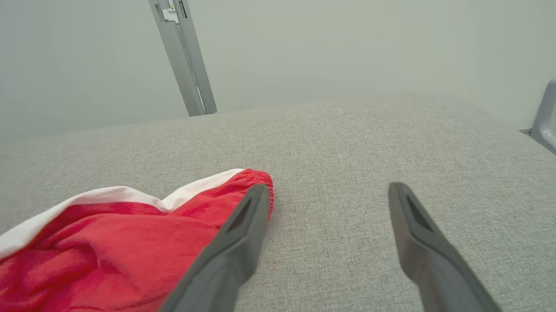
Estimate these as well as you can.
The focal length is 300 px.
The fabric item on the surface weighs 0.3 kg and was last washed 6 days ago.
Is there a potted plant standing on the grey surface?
No, there isn't.
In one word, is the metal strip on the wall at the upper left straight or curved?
Straight
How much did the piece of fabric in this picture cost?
The photo can't show what the fabric cost.
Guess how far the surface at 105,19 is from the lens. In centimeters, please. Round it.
Roughly 66 cm from the viewpoint.
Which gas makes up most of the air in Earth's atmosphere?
Nitrogen makes up most of the air in Earth's atmosphere.
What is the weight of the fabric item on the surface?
0.3 kg
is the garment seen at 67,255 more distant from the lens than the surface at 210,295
yep
